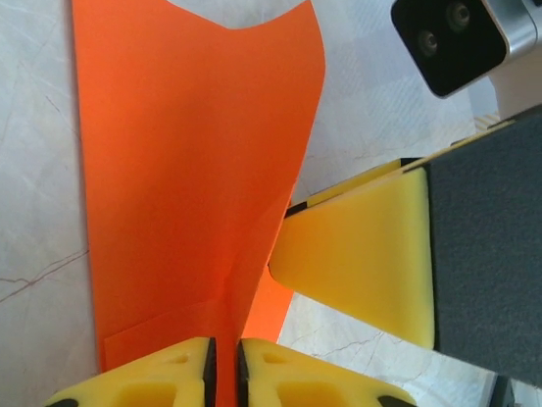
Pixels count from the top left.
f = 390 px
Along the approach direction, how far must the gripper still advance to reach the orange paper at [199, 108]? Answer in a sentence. Moving straight along its axis, the tool tip reaches the level of the orange paper at [199, 108] after 6.1 cm.
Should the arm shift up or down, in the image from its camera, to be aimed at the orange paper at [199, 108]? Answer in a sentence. To be aimed dead at the orange paper at [199, 108], I should move in my camera view up.
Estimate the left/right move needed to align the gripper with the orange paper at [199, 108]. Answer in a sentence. The left/right gap between the gripper fingers and the orange paper at [199, 108] measures 0.8 cm left.
